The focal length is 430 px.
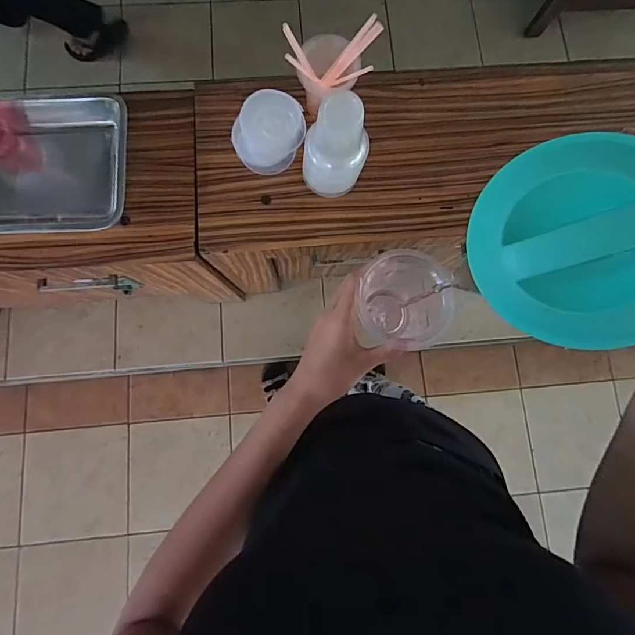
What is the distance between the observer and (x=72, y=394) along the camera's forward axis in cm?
126.9

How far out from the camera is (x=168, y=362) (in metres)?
1.225

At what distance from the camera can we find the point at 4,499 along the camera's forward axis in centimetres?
123.7

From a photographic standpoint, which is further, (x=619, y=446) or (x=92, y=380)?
(x=92, y=380)

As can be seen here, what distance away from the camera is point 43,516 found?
1.252 m

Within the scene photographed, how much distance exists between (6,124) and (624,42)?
1.709 m

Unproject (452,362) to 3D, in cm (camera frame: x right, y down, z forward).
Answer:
(41.0, 12.3, 134.1)

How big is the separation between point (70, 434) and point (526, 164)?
137.3cm

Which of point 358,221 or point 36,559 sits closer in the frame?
point 358,221

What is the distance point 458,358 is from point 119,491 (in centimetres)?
105.9

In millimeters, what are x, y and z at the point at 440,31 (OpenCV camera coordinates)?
(395, -920, 1245)

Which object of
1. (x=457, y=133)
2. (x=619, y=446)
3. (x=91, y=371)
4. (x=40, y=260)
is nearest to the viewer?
(x=619, y=446)

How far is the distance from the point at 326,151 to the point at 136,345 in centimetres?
90.2

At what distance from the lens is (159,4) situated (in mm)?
1291

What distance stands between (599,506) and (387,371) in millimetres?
993

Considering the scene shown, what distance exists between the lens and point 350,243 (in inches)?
26.70

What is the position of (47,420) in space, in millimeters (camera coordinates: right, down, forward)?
(-778, 282, 1281)

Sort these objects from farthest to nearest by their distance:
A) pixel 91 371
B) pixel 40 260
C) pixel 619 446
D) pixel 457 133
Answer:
pixel 91 371 → pixel 457 133 → pixel 40 260 → pixel 619 446

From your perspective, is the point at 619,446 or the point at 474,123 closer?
the point at 619,446

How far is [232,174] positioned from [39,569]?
1213mm

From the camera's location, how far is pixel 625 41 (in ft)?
4.134

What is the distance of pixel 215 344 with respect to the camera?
3.989 feet

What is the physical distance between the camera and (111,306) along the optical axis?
47.02 inches
